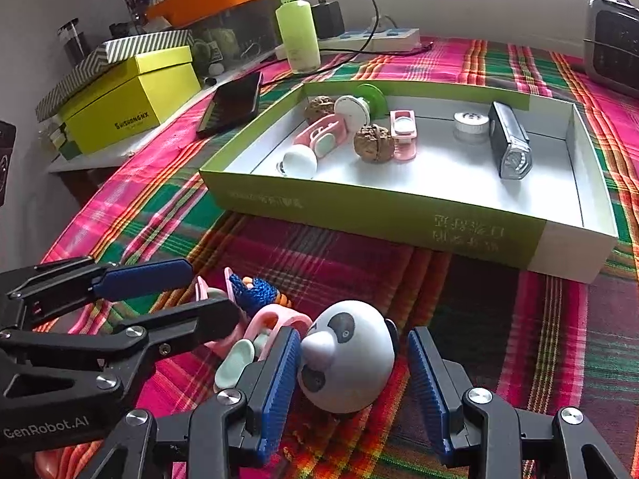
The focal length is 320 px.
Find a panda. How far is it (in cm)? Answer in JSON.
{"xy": [353, 359], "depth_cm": 10.7}
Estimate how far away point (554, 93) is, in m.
0.264
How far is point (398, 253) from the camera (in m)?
0.165
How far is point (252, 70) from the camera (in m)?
0.499
